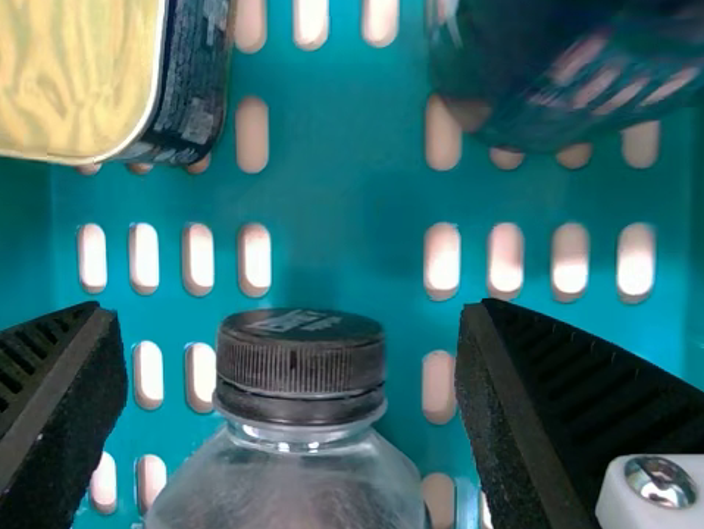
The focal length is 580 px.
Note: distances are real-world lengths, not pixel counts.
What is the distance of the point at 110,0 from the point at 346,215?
0.270ft

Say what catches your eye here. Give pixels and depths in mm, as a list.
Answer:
- dark can (594,40): 67 mm
- coffee bottle (285,510): 116 mm
- gold-topped tin (59,40): 123 mm

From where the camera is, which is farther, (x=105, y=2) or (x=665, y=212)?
(x=665, y=212)

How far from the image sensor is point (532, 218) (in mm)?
165

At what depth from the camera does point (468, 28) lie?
92mm

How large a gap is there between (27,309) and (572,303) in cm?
16.3

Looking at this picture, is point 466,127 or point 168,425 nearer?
point 466,127

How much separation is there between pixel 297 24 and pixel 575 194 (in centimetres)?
9.3

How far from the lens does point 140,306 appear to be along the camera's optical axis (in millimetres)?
179

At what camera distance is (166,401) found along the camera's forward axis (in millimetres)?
182

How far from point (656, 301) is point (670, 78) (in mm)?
108

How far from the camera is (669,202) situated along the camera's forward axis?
161mm

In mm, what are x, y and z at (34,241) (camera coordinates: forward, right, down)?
(172, -98, -7)

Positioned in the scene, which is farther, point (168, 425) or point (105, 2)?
point (168, 425)

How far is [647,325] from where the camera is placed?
0.542ft

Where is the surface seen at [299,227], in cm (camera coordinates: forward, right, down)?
(17.2, -1.6, -1.1)

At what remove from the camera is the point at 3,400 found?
8.5 cm

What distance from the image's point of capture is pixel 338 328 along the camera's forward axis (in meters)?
0.132
